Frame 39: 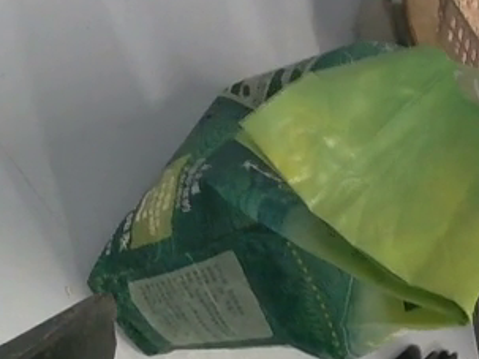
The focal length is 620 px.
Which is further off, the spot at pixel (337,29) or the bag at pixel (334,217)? spot at pixel (337,29)
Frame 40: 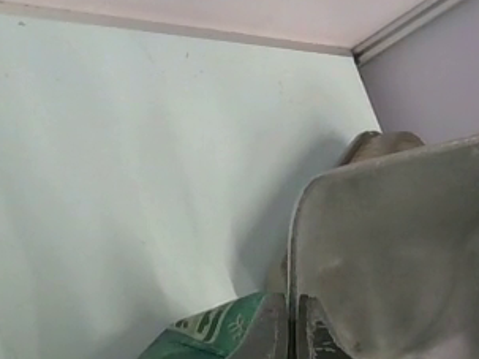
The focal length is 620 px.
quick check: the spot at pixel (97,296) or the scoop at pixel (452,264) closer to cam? scoop at pixel (452,264)
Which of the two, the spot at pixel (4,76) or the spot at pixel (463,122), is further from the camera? spot at pixel (463,122)
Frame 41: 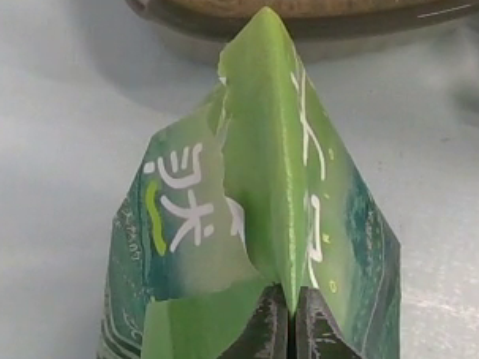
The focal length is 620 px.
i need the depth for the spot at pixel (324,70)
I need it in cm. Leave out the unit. 39
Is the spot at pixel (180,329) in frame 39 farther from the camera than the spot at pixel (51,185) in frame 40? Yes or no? No.
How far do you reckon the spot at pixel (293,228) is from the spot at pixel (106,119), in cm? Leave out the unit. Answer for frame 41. 25
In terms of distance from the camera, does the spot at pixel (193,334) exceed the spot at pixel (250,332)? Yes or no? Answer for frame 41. Yes.
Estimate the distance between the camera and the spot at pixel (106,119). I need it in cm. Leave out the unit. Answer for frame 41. 36
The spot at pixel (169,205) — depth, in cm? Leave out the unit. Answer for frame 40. 64
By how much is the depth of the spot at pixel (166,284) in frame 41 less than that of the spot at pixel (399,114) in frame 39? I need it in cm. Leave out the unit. 7
